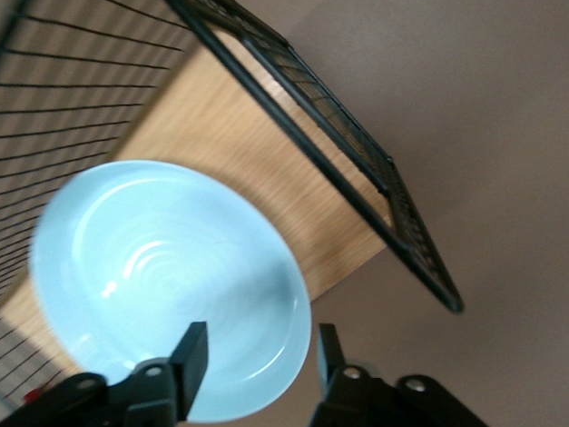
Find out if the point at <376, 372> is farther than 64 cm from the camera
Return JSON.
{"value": false}

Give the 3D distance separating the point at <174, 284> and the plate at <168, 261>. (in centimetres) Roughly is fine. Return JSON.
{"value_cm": 2}

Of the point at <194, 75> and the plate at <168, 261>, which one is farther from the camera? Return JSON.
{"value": "plate at <168, 261>"}

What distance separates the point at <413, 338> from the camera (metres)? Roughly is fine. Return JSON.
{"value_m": 0.39}

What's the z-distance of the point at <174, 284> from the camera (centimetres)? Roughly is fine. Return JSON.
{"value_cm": 24}

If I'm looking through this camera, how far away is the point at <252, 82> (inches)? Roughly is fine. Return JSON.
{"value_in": 5}

